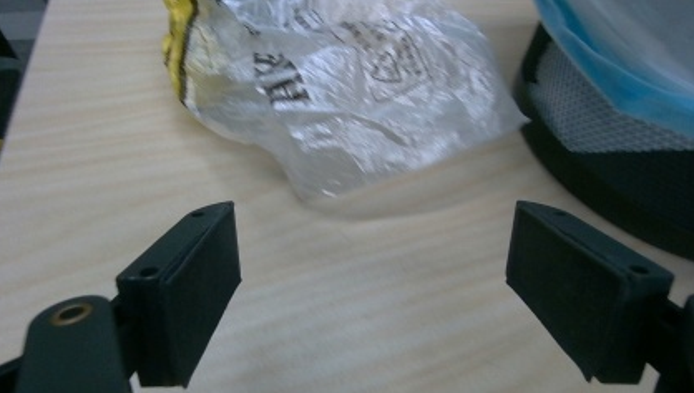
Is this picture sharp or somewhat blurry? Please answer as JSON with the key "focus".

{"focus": "somewhat blurry"}

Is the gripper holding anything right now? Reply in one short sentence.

No, the gripper's jaws are open and empty.

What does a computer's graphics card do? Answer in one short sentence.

It processes and renders the images shown on the screen.

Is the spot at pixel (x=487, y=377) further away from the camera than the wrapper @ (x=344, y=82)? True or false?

false

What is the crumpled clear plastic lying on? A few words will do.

A light wood-grain surface

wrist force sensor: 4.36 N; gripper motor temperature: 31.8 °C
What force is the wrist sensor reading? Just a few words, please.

4.36 N

